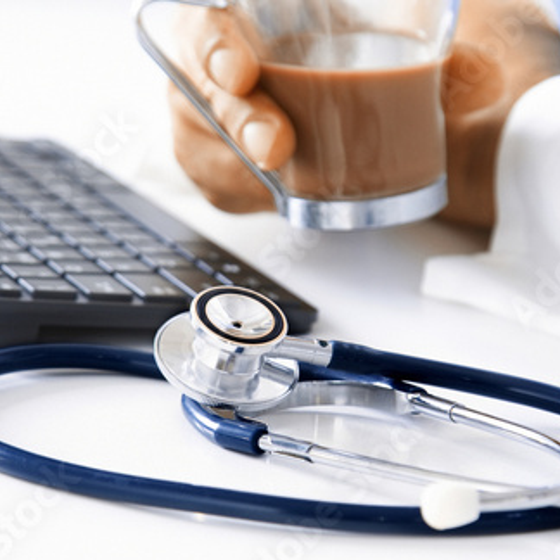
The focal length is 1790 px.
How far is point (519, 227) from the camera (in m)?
0.77
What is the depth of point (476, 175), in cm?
82.2
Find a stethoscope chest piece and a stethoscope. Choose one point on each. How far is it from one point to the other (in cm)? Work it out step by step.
Stethoscope chest piece: pixel (227, 350), depth: about 57.6 cm
Stethoscope: pixel (315, 370), depth: about 60.9 cm
Offset in the image plane: about 3.0 cm
Depth offset = 60.9 - 57.6 = 3.3 cm
Distance = sqrt(offset in the image plane^2 + depth offset^2) = sqrt(3.0^2 + 3.3^2) = 4.5 cm
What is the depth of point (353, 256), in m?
0.80
